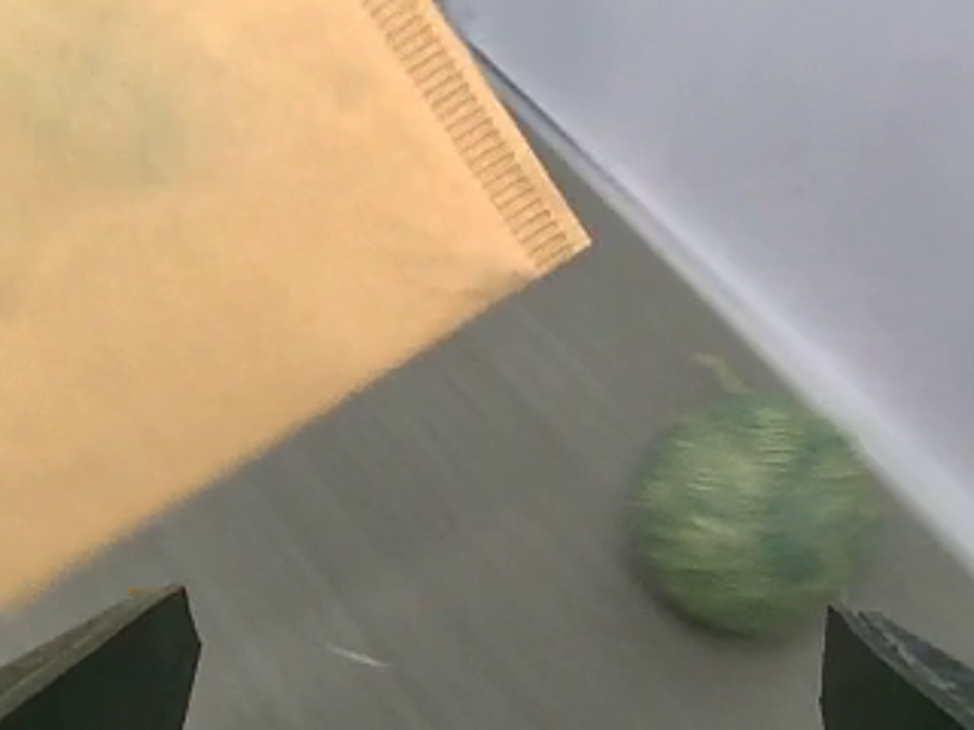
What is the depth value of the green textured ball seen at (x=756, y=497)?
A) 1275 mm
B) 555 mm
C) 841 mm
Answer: B) 555 mm
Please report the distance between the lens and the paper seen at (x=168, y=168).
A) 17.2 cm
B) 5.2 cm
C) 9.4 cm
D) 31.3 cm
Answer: A) 17.2 cm
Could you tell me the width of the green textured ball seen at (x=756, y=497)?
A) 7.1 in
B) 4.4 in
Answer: B) 4.4 in
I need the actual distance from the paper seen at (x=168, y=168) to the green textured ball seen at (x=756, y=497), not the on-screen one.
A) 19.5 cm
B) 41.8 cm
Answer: B) 41.8 cm
